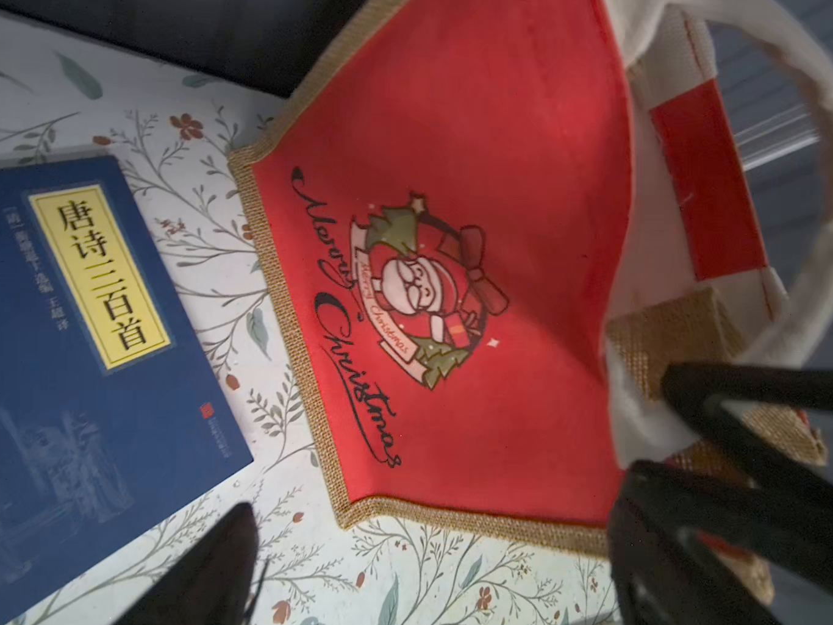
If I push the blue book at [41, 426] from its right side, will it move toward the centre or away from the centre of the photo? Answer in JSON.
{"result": "away from the centre"}
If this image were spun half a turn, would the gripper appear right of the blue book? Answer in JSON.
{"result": "no"}
